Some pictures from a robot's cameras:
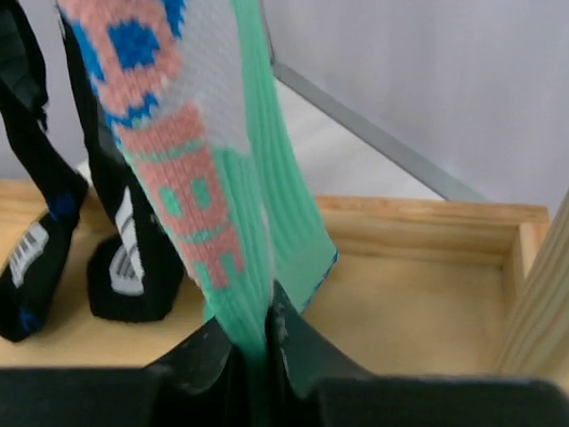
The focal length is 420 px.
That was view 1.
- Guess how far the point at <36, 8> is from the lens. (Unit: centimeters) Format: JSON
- {"value_cm": 43.2}
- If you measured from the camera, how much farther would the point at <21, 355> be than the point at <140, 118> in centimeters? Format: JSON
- {"value_cm": 24.7}
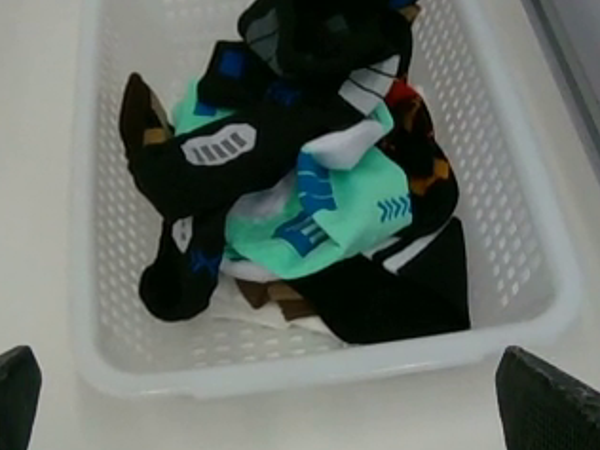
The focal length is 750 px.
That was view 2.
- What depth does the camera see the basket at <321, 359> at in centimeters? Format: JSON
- {"value_cm": 36.6}
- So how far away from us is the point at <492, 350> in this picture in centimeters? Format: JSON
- {"value_cm": 37.9}
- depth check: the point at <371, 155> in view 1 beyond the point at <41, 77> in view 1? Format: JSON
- {"value": true}
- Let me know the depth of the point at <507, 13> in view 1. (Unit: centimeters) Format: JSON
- {"value_cm": 25.3}
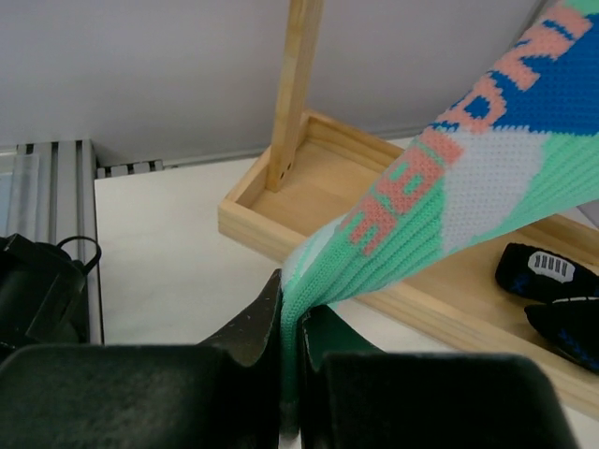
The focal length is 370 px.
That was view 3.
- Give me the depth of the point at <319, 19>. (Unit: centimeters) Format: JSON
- {"value_cm": 35.3}
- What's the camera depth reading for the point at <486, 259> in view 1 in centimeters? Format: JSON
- {"value_cm": 27.8}
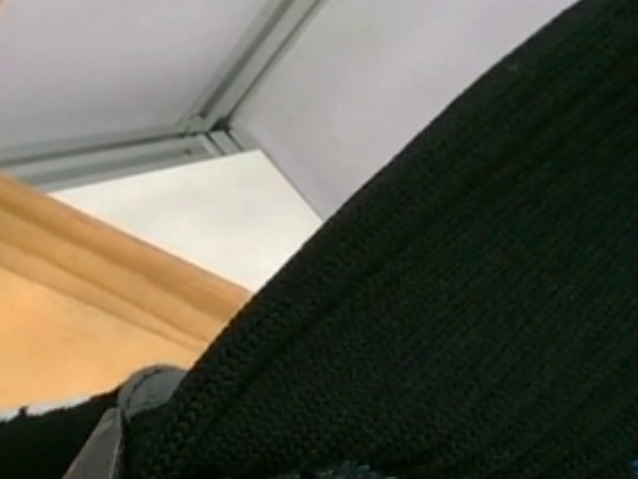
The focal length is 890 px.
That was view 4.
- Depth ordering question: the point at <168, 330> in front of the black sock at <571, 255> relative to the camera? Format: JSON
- {"value": false}
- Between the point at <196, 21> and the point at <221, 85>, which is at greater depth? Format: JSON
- {"value": "point at <221, 85>"}
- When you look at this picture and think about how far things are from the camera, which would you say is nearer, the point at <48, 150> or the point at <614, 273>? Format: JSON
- {"value": "point at <614, 273>"}
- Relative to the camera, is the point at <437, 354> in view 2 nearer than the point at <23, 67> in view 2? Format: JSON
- {"value": true}
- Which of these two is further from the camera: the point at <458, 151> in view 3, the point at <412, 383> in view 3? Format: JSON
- {"value": "point at <458, 151> in view 3"}
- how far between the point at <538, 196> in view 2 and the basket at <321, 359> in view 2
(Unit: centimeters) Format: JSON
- {"value_cm": 15.8}
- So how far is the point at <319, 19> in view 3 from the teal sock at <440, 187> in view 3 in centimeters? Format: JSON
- {"value_cm": 32.4}
